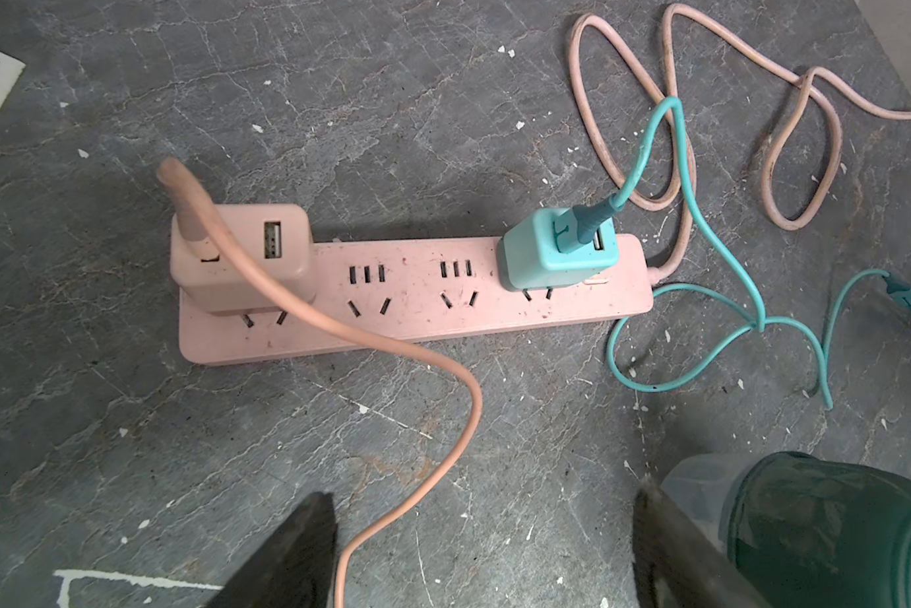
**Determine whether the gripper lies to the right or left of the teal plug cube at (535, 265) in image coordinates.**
left

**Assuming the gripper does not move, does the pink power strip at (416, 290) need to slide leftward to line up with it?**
no

